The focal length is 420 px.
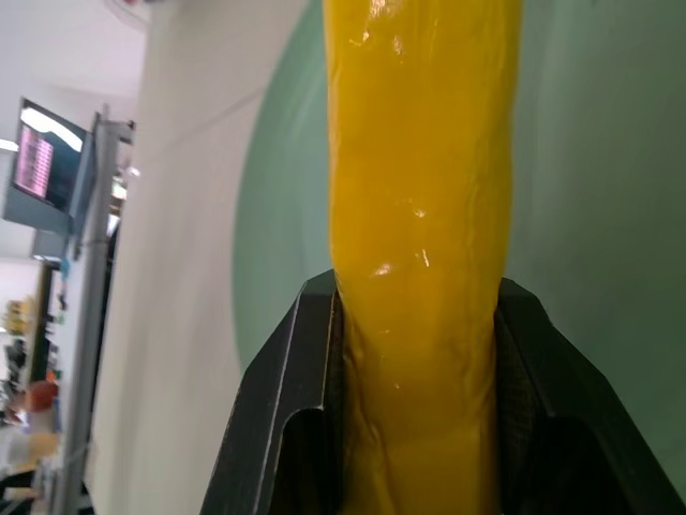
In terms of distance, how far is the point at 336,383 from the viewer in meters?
0.06

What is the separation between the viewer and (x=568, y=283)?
0.282 feet

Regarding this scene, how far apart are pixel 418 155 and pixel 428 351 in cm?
2.9

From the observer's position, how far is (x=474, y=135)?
62mm

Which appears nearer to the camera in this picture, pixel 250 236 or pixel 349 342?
pixel 349 342

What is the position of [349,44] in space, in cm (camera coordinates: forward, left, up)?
(6.5, -0.2, 3.3)

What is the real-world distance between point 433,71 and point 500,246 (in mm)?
28

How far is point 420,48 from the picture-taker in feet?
0.20

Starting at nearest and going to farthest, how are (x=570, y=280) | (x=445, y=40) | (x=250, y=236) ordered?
(x=445, y=40)
(x=570, y=280)
(x=250, y=236)

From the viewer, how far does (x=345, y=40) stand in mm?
65

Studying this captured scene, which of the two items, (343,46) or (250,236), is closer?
(343,46)

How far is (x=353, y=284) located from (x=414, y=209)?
0.58 inches

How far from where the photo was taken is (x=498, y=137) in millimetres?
63

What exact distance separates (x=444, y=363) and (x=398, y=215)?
23 millimetres

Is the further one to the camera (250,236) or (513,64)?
(250,236)

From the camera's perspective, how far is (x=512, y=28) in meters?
0.06

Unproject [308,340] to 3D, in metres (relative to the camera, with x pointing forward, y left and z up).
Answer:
(0.063, 0.004, -0.013)

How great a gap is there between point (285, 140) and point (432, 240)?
13.1cm

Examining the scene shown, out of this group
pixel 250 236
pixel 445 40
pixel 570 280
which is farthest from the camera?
pixel 250 236

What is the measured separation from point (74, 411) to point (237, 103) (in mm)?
922

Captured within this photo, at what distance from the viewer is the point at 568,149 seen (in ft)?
0.30

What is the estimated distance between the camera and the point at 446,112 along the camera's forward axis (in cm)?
6.3

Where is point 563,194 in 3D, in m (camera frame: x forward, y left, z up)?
(0.090, -0.048, 0.013)
